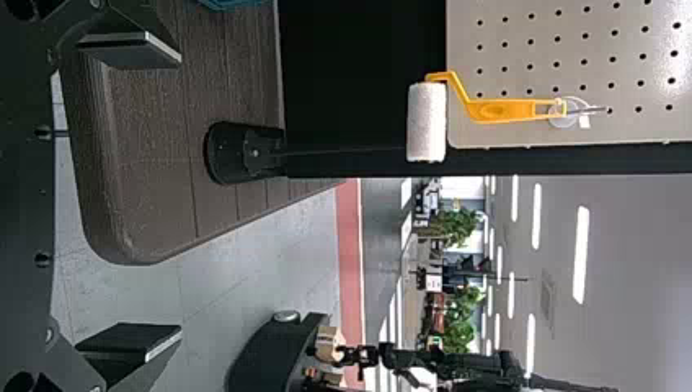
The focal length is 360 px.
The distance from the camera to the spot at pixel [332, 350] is 1.84 m.
